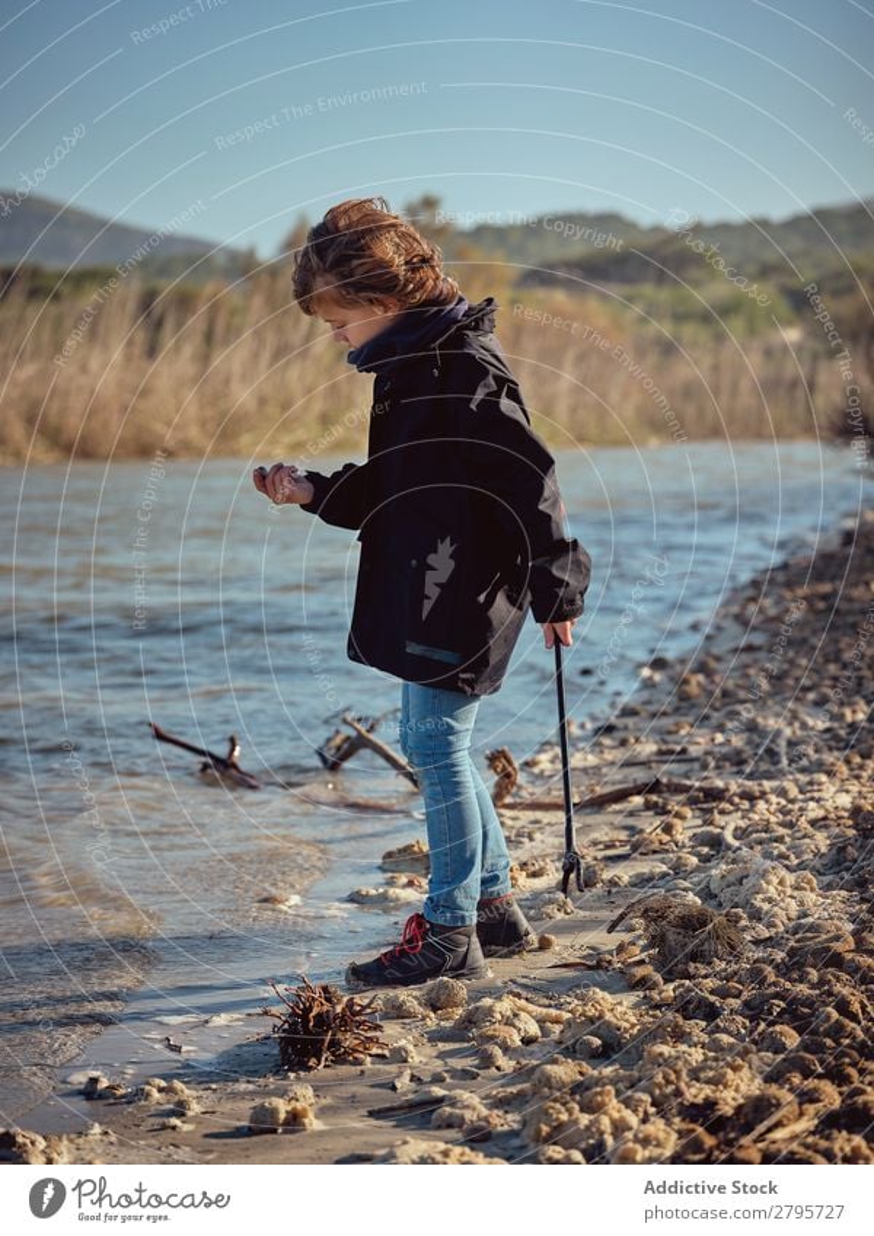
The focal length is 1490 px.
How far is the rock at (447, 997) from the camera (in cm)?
357.4
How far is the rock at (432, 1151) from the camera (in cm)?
274.0
